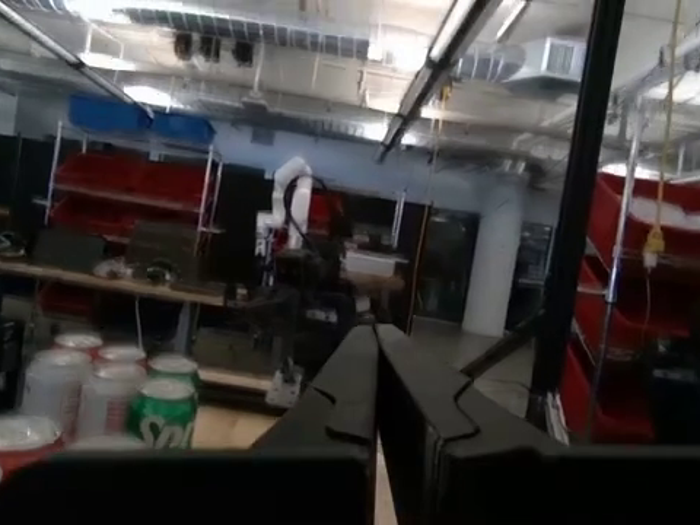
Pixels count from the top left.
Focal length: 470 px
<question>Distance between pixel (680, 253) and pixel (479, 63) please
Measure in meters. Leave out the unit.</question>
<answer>1.89</answer>
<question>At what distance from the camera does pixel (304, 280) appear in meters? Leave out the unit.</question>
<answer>0.65</answer>
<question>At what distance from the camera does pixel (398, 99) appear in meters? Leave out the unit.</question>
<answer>3.87</answer>
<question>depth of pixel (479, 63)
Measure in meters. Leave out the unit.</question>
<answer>3.08</answer>
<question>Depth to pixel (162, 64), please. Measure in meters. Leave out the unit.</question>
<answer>3.70</answer>
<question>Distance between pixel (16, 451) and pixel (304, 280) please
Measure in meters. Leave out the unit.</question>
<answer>0.40</answer>
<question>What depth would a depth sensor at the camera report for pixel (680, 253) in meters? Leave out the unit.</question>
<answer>1.70</answer>
